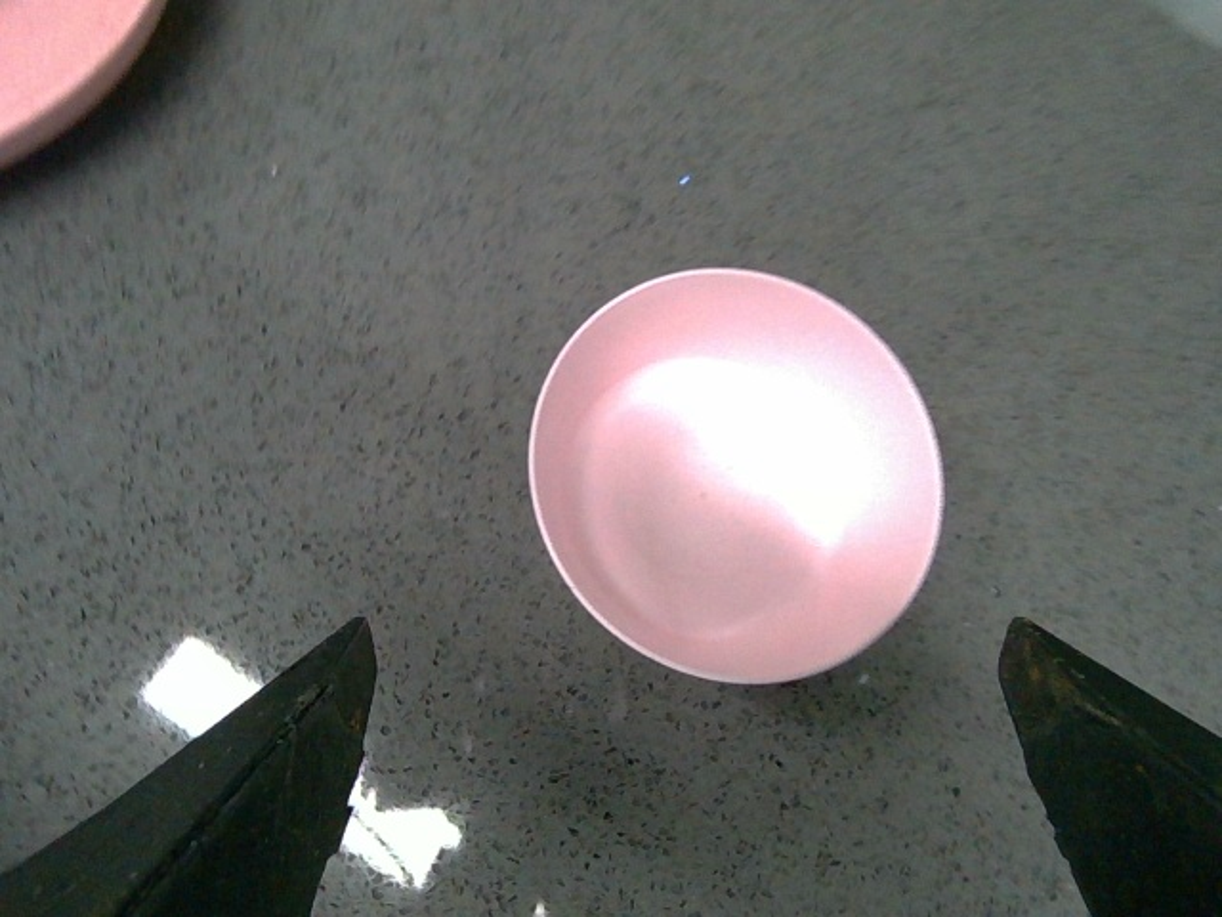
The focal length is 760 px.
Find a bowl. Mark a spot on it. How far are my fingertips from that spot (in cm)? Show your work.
Where the fingertips would meet: at (671, 638), depth ~ 10.0 cm
Bowl: at (736, 467), depth ~ 25.9 cm
Forward = object depth - fingertip depth = 25.9 - 10.0 = 15.9 cm
Right of the fingertips ~ 3.4 cm
Down from the fingertips ~ -2.3 cm
Straight-line distance = sqrt(forward**2 + right**2 + down**2) = sqrt(15.9**2 + 3.4**2 + (-2.3)**2) = 16.4 cm
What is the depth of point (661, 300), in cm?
22.7
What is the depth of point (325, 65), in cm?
28.1
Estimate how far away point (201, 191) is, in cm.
25.9
